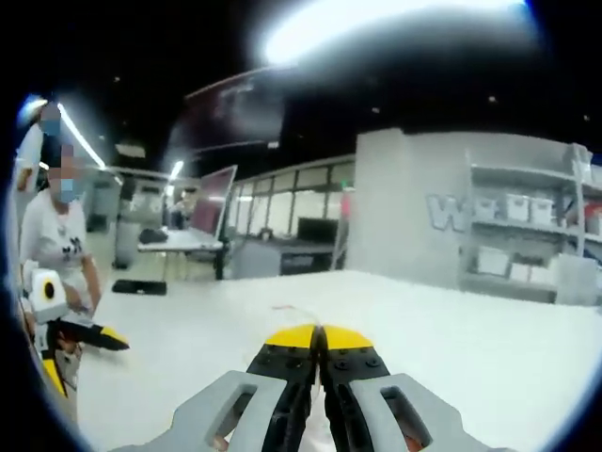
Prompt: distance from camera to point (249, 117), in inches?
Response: 21.0 inches

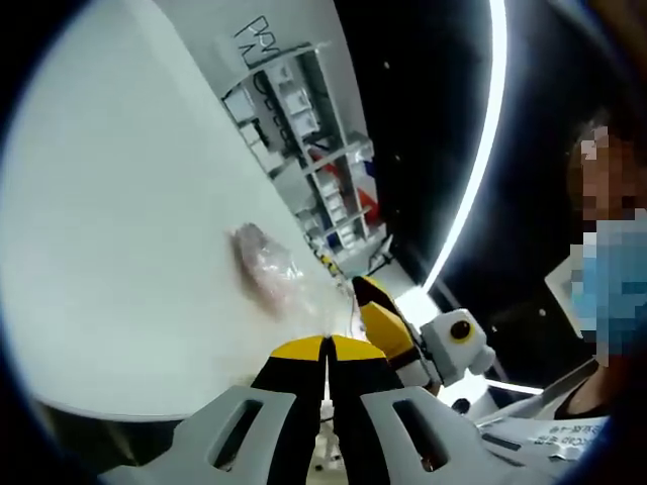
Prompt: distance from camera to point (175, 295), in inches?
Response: 3.7 inches

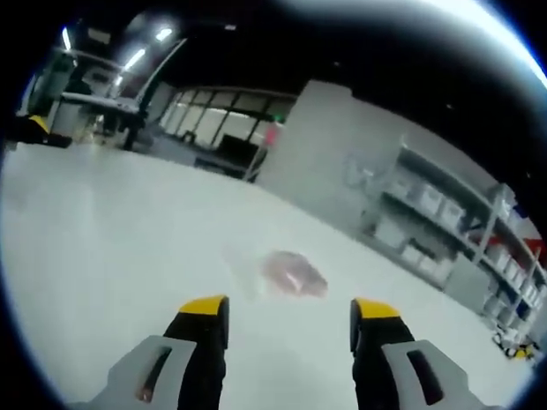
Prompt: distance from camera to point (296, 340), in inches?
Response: 5.2 inches

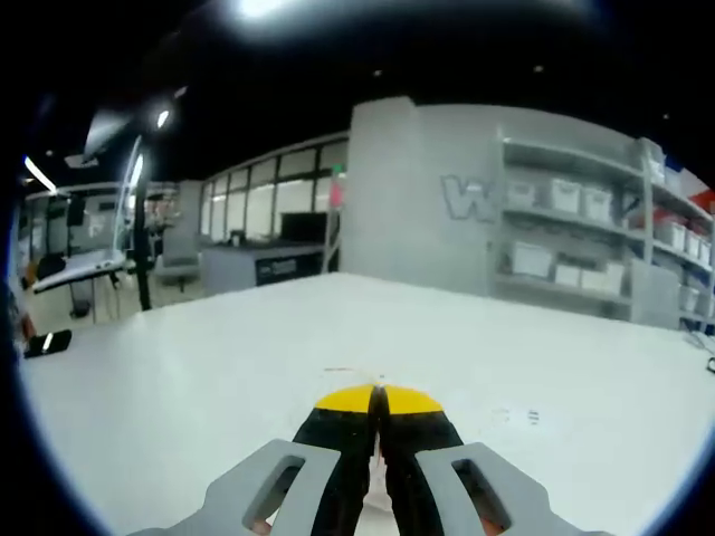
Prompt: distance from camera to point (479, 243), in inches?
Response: 86.6 inches

